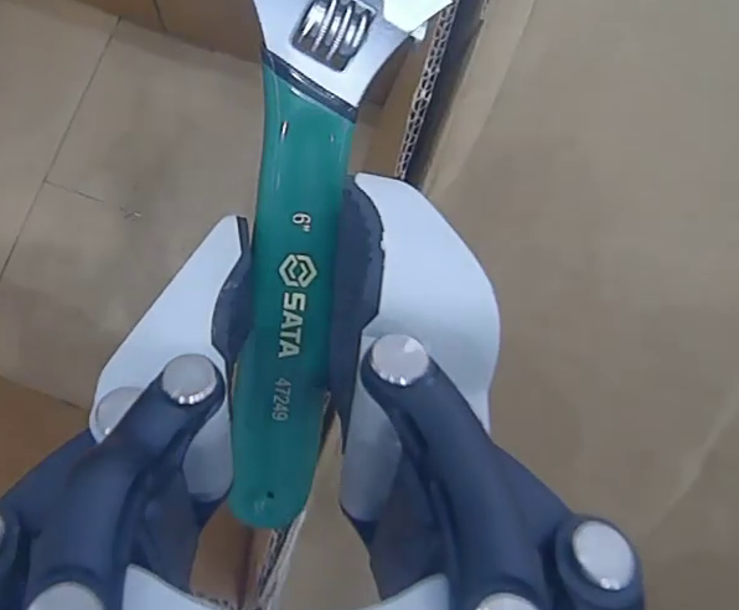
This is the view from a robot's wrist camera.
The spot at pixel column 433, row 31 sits 19.7 cm from the camera.
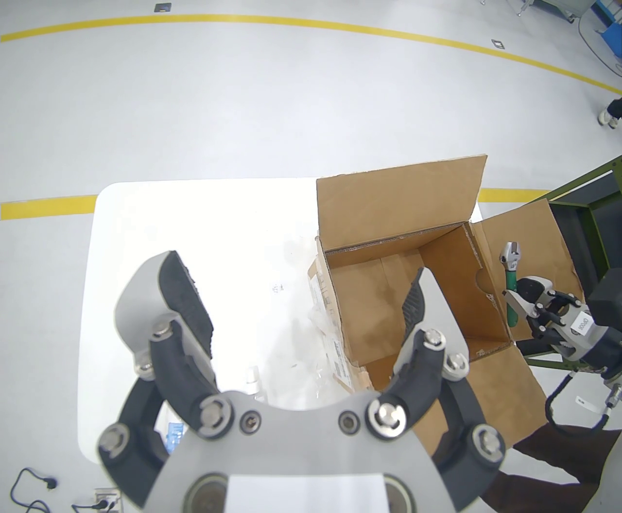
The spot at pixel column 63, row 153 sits 123.0 cm from the camera.
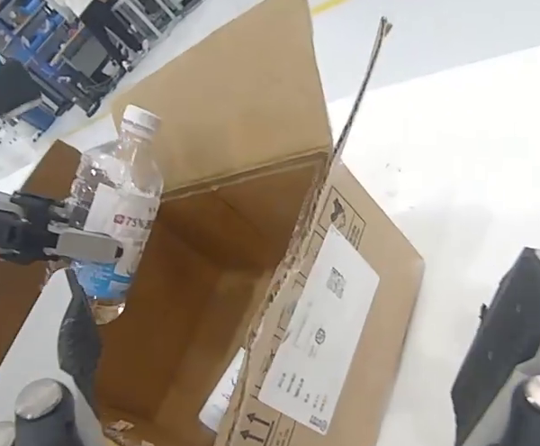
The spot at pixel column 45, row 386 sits 7.7 cm from the camera.
